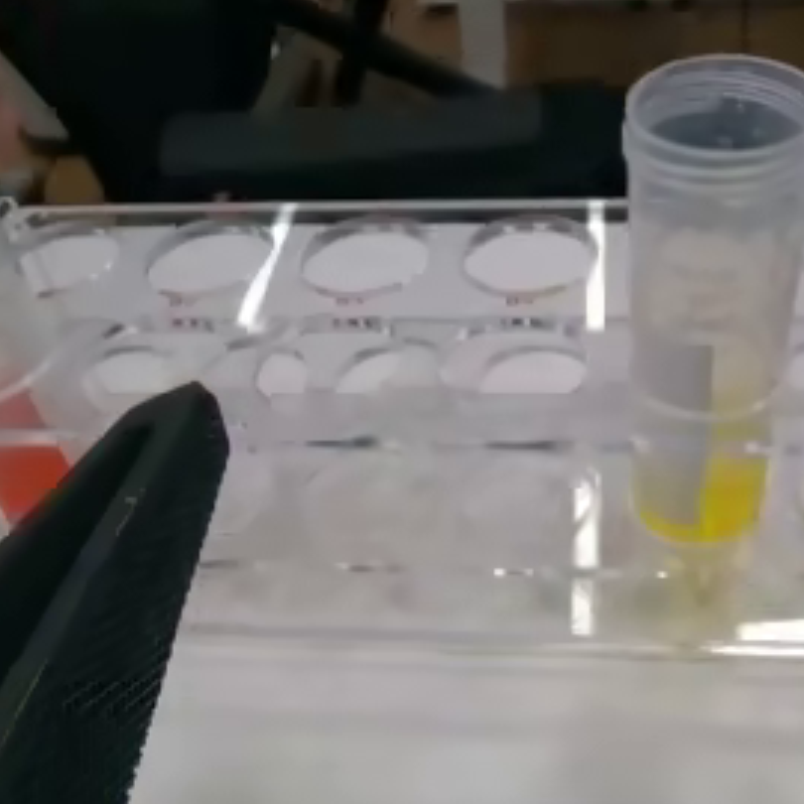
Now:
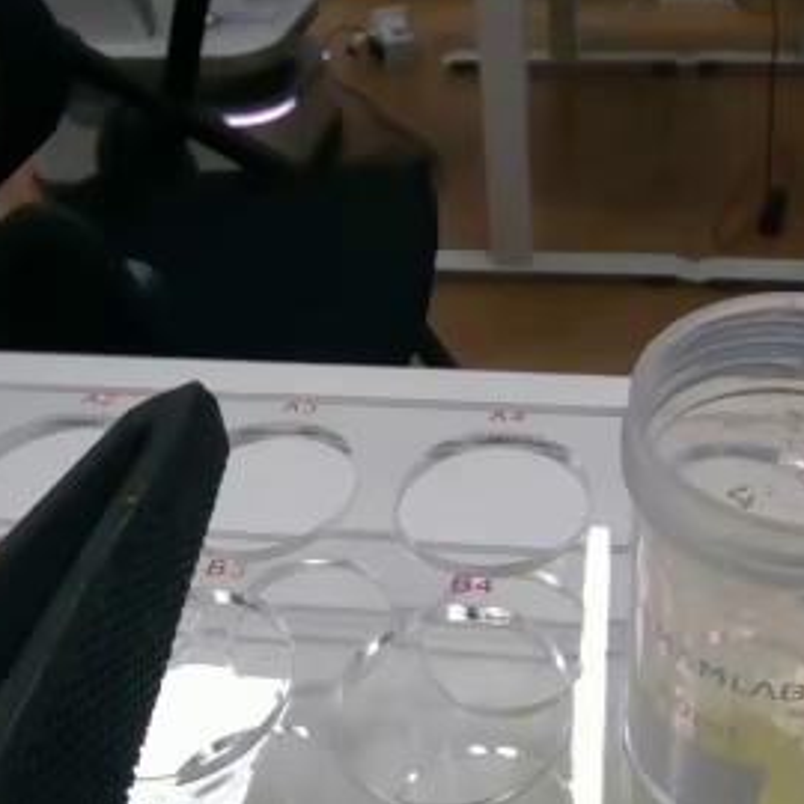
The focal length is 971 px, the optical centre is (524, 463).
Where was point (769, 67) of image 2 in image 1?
out of view
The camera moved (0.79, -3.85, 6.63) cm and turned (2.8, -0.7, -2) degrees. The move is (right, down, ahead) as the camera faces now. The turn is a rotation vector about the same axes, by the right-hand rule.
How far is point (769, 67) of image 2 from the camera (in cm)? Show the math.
Match in image 1: out of view, so can't triangulate
Estimated depth ~ 224.9 cm
